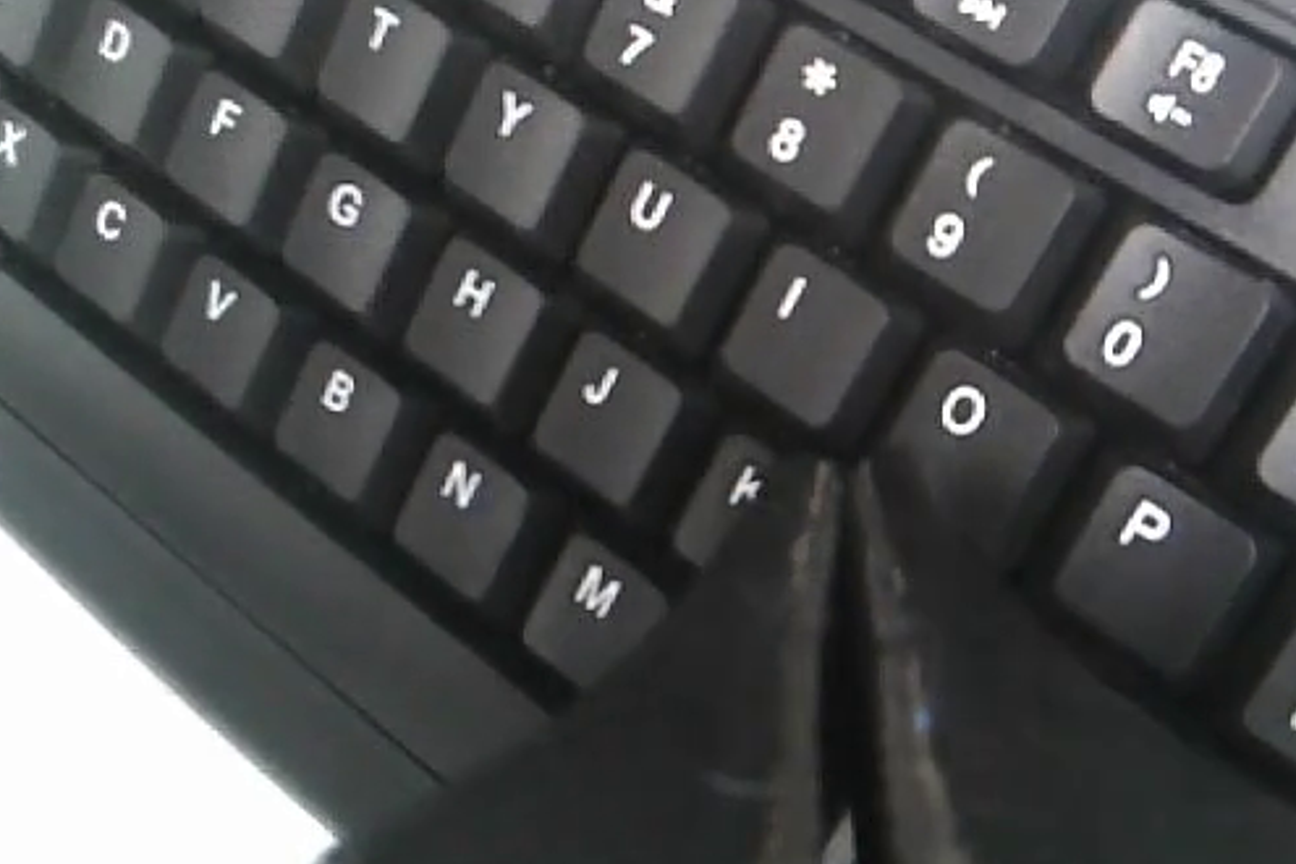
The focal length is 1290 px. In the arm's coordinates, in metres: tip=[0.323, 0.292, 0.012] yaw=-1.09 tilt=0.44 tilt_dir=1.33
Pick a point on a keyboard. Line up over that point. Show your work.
Keyboard: pixel (543, 119)
Spot straight below the gripper: (864, 598)
Error right in the image ≈ -0.037 m
Error up in the image ≈ 0.046 m
Image right, in the arm's axes = (cos(yaw), sin(yaw)) = (cos(-1.09), sin(-1.09)) = (0.462, -0.887)
Image up, in the arm's axes = (-sin(yaw), cos(yaw)) = (0.887, 0.462)
Move = error right · image right + error up · image up = -0.037 · (0.462, -0.887) + 0.046 · (0.887, 0.462) = (0.024, 0.054) m
New position = tip + move = (0.323, 0.292) + (0.024, 0.054) = (0.347, 0.346) m
Distance to move = √(0.024² + 0.054²) = 0.059 m
Lined up already (within 0.02 m)? 0.059 ≥ 0.02, so no
